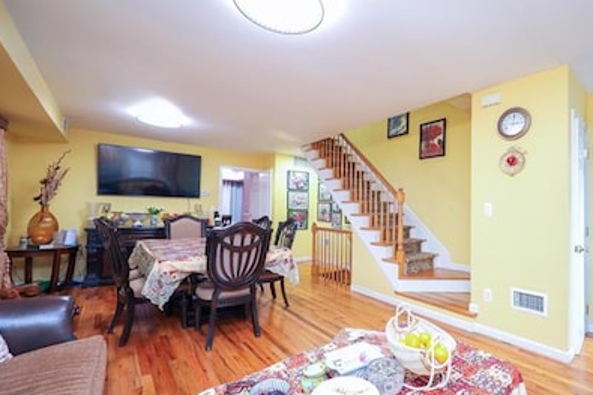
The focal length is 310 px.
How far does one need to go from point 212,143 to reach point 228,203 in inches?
96.7

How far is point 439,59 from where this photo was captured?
2.11 metres

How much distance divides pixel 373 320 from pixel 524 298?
146cm

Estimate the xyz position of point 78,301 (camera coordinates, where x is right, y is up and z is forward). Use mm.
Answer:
(-2362, -1232, 4271)

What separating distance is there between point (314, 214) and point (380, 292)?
3.11m

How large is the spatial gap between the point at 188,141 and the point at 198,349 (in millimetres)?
3824

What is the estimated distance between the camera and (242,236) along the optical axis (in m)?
2.64

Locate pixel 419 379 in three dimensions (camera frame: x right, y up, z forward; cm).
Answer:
(51, -73, 112)

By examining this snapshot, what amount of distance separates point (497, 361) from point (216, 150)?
5.70 meters

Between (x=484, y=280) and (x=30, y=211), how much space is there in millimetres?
5755

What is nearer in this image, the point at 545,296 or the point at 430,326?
the point at 430,326

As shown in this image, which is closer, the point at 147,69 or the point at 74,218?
the point at 147,69

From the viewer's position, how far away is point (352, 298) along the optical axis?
3.81 m

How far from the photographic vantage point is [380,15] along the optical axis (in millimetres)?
1740

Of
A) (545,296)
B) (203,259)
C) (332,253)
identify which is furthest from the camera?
(332,253)

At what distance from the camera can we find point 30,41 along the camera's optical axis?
2629 mm

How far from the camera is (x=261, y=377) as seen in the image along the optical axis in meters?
1.23

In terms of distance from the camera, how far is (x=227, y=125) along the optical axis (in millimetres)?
4450

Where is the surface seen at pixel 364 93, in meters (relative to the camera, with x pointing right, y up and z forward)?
(0.70, 0.98, 2.90)

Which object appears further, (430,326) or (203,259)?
(203,259)

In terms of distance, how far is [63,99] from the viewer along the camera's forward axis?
3908 millimetres

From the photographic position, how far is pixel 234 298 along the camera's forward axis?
279cm

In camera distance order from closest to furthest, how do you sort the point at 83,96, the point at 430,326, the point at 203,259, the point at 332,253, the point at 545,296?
the point at 430,326, the point at 545,296, the point at 203,259, the point at 83,96, the point at 332,253
